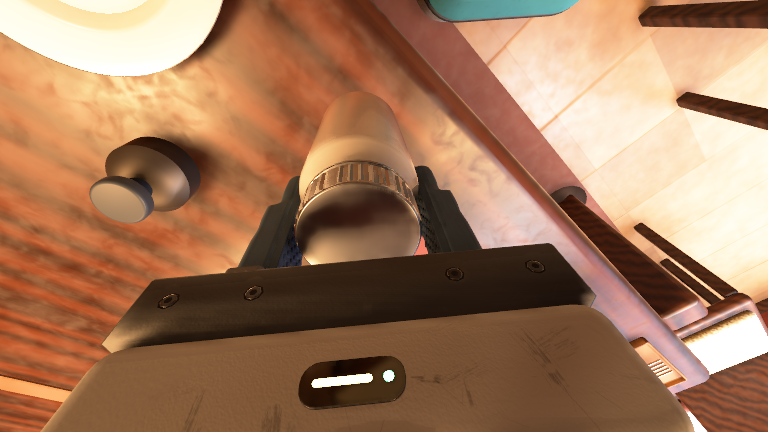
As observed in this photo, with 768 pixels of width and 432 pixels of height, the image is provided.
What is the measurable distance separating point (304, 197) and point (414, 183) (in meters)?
0.050

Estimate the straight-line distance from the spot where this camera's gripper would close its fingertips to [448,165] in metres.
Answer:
0.243

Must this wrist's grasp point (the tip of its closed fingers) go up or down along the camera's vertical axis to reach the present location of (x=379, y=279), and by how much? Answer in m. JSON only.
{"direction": "down", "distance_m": 0.033}

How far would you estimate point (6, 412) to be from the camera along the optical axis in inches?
25.55

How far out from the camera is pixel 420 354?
2.15 inches

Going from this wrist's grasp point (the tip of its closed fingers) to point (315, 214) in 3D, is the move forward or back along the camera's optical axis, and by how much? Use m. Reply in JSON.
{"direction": "back", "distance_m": 0.063}

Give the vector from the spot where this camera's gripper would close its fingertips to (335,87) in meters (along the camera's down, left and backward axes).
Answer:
(-0.126, 0.041, -0.154)

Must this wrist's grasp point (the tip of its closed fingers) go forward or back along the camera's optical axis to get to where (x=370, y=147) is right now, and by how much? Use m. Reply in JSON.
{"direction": "back", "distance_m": 0.046}

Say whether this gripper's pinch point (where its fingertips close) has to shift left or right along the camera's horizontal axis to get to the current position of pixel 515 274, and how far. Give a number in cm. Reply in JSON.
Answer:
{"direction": "right", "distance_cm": 4.5}

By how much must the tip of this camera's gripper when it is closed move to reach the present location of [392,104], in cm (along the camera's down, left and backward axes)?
(-11.2, -2.3, -16.8)

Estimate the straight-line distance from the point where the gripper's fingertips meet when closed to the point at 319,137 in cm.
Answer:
3.8

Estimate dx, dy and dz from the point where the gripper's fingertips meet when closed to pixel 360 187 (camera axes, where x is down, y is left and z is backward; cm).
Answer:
(0.7, -0.5, 6.8)

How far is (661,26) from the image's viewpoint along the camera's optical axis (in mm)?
904

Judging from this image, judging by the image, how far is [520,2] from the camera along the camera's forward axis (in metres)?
0.708

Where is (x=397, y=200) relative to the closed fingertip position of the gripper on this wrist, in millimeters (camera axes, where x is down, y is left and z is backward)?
(11, -17, 64)

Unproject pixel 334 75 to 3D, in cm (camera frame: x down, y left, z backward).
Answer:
(-15.2, 5.4, -30.9)

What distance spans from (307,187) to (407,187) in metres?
0.039

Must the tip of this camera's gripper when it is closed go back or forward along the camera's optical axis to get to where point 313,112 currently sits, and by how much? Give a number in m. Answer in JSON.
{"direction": "forward", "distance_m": 0.167}

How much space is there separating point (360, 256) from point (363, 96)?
0.116 m

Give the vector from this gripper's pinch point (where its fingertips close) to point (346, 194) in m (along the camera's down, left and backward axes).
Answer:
(0.010, 0.000, 0.067)
